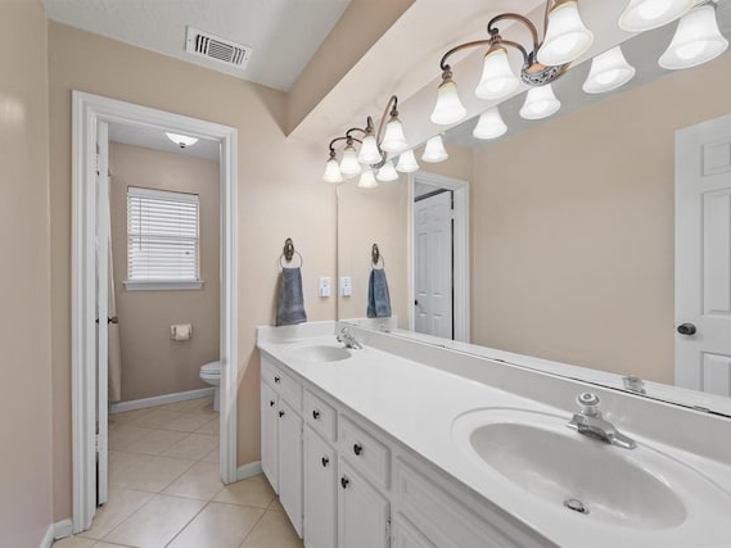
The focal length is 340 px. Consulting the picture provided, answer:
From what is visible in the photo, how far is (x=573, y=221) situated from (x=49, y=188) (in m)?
2.20

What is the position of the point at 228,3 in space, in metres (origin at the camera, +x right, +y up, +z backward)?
(-0.61, 1.20, -1.50)

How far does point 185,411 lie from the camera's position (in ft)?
9.94

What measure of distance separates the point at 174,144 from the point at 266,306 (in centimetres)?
200

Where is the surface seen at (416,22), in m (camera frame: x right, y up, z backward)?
(0.18, 0.89, -1.19)

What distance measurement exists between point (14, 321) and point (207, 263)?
2251 mm

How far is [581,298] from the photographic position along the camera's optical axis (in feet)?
3.20

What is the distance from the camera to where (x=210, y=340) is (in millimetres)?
3421

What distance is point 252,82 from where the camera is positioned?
6.87ft

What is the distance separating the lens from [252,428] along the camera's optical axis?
2065mm

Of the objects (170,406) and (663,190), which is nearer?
(663,190)

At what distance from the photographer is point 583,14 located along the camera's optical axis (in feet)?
3.37

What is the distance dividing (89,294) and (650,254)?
224 centimetres

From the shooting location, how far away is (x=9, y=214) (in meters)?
1.19

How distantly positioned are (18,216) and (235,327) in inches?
41.6

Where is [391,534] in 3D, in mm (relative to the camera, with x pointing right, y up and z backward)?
(71, -713, -921)

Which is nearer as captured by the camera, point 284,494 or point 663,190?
point 663,190

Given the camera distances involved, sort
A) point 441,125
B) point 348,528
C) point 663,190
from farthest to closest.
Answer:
1. point 441,125
2. point 348,528
3. point 663,190

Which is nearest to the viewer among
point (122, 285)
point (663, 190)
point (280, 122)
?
point (663, 190)

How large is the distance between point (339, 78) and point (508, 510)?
1.69m

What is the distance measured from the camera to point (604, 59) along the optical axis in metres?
0.96

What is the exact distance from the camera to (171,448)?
94.1 inches

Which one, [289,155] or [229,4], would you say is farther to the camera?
[289,155]
